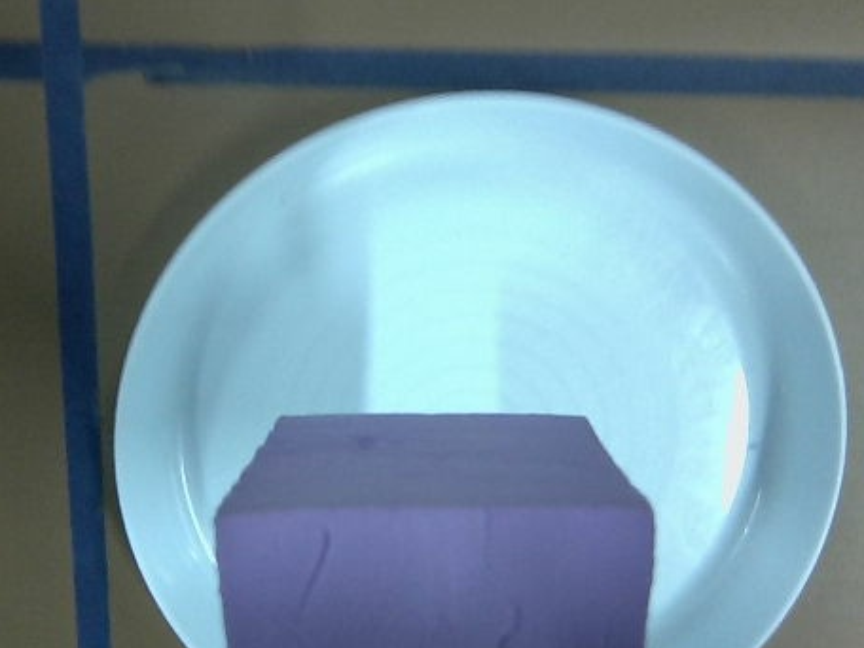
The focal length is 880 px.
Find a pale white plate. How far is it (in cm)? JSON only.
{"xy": [457, 252], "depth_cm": 23.6}
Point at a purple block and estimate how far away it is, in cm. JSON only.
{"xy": [436, 578], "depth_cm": 11.5}
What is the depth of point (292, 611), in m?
0.116
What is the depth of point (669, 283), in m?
0.238
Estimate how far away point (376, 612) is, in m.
0.116
